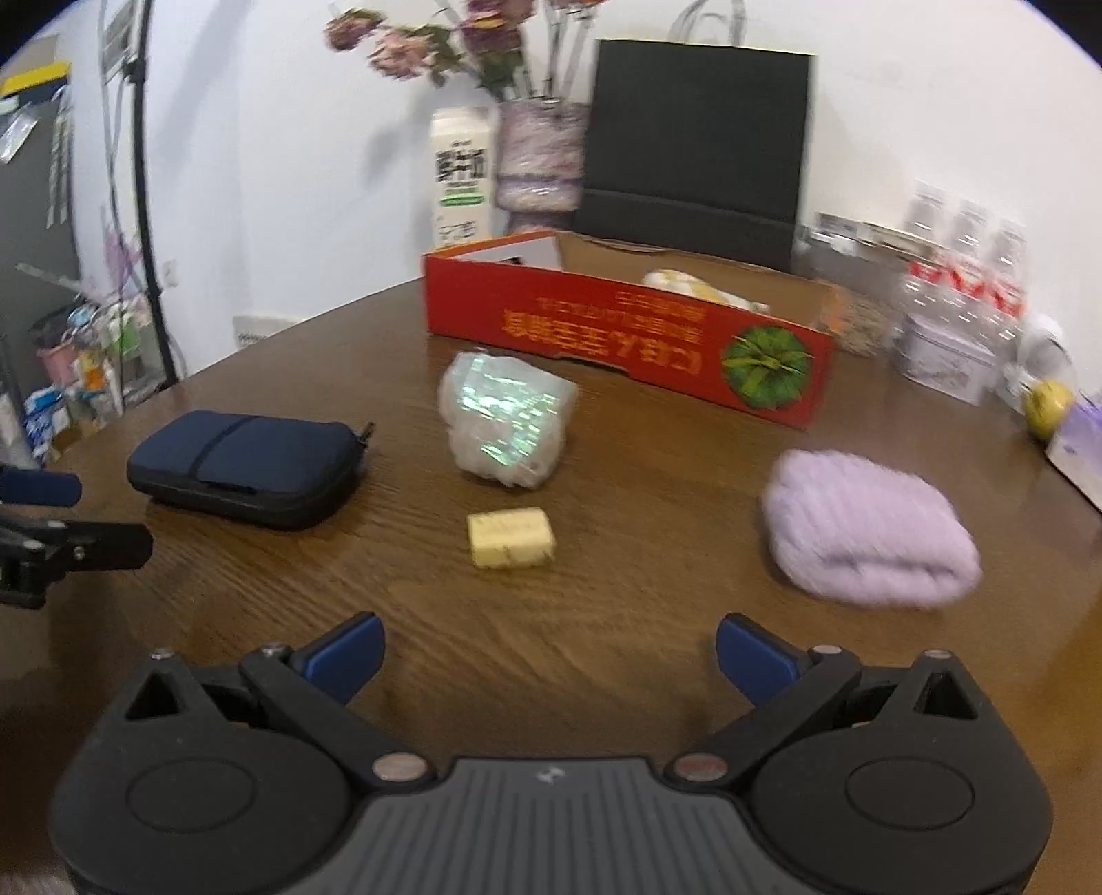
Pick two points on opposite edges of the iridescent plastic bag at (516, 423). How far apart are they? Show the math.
Actual size ~ 5.8 cm
Opposite edges: (439, 398), (563, 439)
Size in pixels = sqrt((563 - 439)**2 + (439 - 398)**2) = 131 px
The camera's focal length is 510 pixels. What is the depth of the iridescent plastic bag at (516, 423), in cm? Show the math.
Distance from the camera = focal length * actual size / size in pixels = 510 * 5.8 / 131 = 22.6 cm
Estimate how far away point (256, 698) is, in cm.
7.2
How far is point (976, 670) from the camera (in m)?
0.155
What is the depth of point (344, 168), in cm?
73.5
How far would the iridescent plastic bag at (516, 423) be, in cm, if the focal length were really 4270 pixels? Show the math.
Distance from the camera = focal length * actual size / size in pixels = 4270 * 5.8 / 131 = 189.1 cm
